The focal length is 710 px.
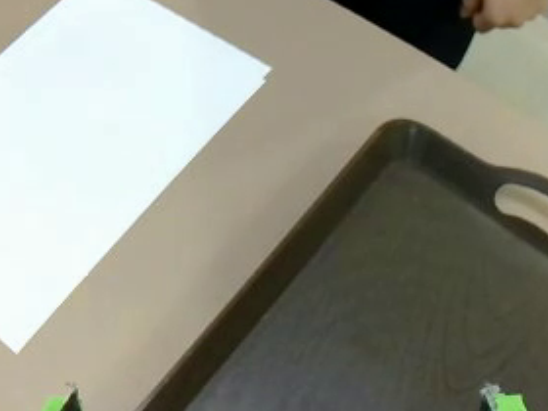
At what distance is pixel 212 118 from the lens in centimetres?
50.8

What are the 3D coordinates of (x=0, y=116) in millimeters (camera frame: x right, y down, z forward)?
(-210, -69, 521)

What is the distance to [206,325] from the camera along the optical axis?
0.441m

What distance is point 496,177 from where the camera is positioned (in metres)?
0.477

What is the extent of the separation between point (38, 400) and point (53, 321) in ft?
0.177

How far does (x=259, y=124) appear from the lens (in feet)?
1.683

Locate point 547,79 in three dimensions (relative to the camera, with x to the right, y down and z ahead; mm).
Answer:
(630, -290, 1549)

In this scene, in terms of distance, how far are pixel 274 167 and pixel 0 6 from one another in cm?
28.6

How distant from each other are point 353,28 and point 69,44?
0.227m

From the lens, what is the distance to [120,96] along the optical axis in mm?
525

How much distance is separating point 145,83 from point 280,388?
248mm

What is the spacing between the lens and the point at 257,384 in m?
0.437

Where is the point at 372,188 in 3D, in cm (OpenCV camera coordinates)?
(6.9, -1.2, 49.4)

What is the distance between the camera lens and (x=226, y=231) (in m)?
0.472

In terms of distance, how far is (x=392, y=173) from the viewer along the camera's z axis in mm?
500

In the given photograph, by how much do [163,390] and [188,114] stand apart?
7.86 inches

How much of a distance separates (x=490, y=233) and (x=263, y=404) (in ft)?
0.625

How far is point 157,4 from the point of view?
565mm
